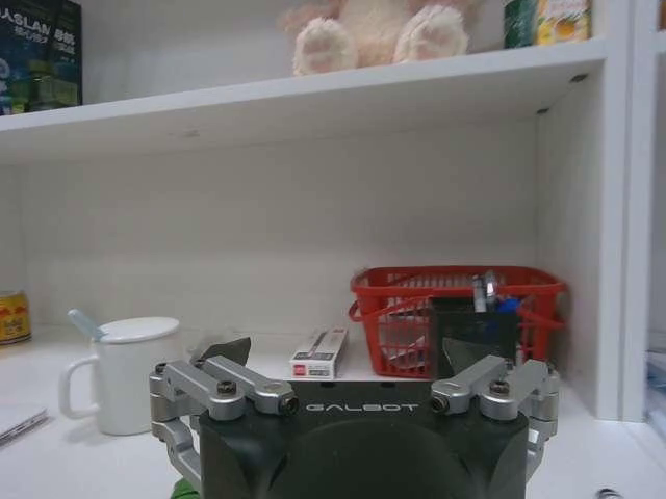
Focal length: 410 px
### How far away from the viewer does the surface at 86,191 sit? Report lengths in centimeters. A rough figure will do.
78 centimeters

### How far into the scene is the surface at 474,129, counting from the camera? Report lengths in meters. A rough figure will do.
0.60 meters

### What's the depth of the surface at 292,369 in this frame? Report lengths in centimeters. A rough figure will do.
52 centimeters

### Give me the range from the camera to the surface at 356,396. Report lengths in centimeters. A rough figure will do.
13 centimeters

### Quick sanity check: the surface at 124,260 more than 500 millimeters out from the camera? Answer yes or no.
yes

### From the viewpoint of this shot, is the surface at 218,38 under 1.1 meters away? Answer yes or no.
yes

